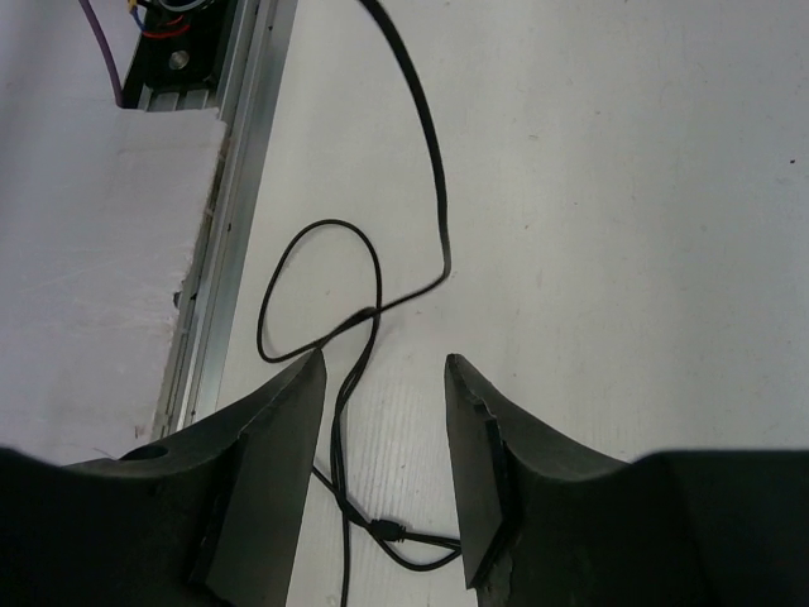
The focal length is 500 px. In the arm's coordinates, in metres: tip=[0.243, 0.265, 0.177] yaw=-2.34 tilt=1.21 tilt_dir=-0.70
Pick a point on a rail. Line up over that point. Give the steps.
Rail: at (225, 240)
Going straight down, the gripper lands at: (445, 420)
Error right in the image ≈ -0.168 m
Error up in the image ≈ 0.138 m
Image right, in the arm's axes = (cos(yaw), sin(yaw)) = (cos(-2.34), sin(-2.34)) = (-0.696, -0.718)
Image up, in the arm's axes = (-sin(yaw), cos(yaw)) = (0.718, -0.696)
Move = error right × image right + error up × image up = -0.168 × (-0.696, -0.718) + 0.138 × (0.718, -0.696) = (0.216, 0.025) m
Goal = tip + move = (0.243, 0.265) + (0.216, 0.025) = (0.459, 0.290) m
Distance to move = √(0.216² + 0.025²) = 0.217 m
Already lined up (within 0.02 m)? 0.217 ≥ 0.02, so no
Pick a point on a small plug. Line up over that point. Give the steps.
Small plug: at (393, 531)
Going straight down, the gripper lands at: (445, 420)
Error right in the image ≈ -0.031 m
Error up in the image ≈ -0.062 m
Image right, in the arm's axes = (cos(yaw), sin(yaw)) = (cos(-2.34), sin(-2.34)) = (-0.696, -0.718)
Image up, in the arm's axes = (-sin(yaw), cos(yaw)) = (0.718, -0.696)
Move = error right × image right + error up × image up = -0.031 × (-0.696, -0.718) + (-0.062) × (0.718, -0.696) = (-0.023, 0.065) m
Goal = tip + move = (0.243, 0.265) + (-0.023, 0.065) = (0.220, 0.330) m
Distance to move = √((-0.023)² + 0.065²) = 0.069 m
Already lined up (within 0.02 m)? 0.069 ≥ 0.02, so no
